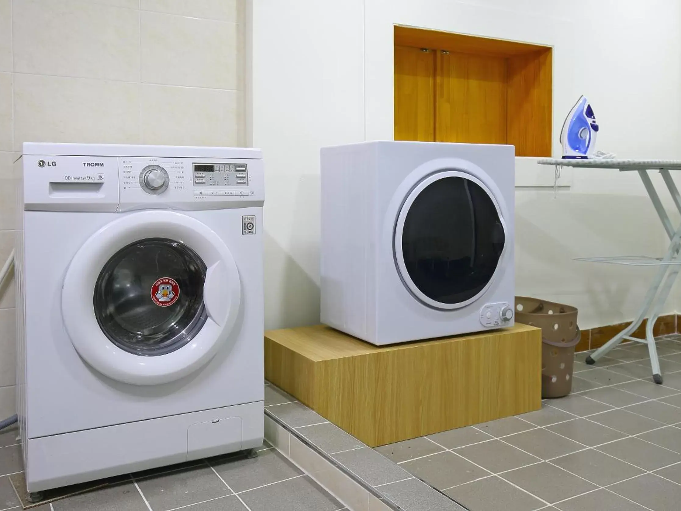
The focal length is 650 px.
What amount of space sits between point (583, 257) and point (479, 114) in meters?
0.91

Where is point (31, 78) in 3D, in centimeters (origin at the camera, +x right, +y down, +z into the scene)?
(-105, -60, 219)

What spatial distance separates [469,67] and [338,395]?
6.60ft

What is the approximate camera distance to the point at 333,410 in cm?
202

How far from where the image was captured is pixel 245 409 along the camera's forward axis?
1.88 metres

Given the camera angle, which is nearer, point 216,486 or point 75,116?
point 216,486

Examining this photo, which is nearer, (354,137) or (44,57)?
(44,57)

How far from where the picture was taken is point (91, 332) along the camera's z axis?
64.2 inches

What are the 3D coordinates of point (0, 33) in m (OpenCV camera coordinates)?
(-1.13, -0.74, 2.14)

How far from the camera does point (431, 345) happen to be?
2.17m

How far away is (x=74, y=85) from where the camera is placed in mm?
2260

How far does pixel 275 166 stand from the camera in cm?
255

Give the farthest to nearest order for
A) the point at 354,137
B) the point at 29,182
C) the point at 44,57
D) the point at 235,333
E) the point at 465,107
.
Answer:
1. the point at 465,107
2. the point at 354,137
3. the point at 44,57
4. the point at 235,333
5. the point at 29,182

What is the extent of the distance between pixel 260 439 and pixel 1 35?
157 centimetres

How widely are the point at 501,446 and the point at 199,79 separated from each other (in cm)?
171

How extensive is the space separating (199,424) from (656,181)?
2.95 metres

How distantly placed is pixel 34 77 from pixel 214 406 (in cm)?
130

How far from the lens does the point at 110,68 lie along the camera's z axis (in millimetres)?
2315

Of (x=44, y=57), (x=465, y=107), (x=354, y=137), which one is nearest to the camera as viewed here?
(x=44, y=57)

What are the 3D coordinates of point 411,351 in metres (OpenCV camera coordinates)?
(0.23, 0.32, 2.13)

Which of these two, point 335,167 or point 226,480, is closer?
point 226,480

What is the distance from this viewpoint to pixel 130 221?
167 cm

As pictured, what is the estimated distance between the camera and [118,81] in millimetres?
2333
